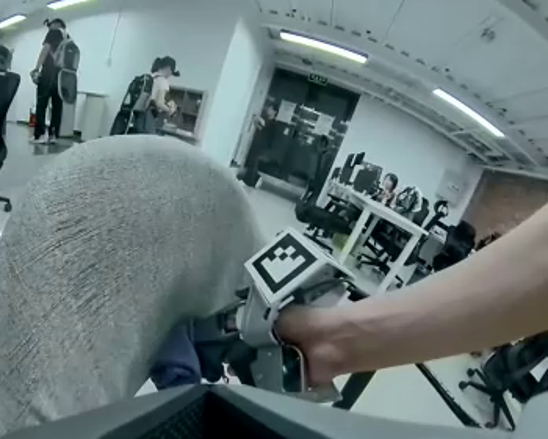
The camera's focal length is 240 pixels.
Tell me if the surface at x=351, y=146 is beyond 10 m from the camera. nope
Tell me if the surface at x=365, y=192 is beyond 1 m from the camera. yep
Tell me if the surface at x=360, y=251 is beyond 7 m from the camera. nope
Tell me if the surface at x=273, y=157 is beyond 3 m from the camera. yep
Tell me if the surface at x=185, y=223 is beyond 0.11 m from the camera. yep
Tell me if the surface at x=151, y=193 is beyond 0.08 m from the camera. yep
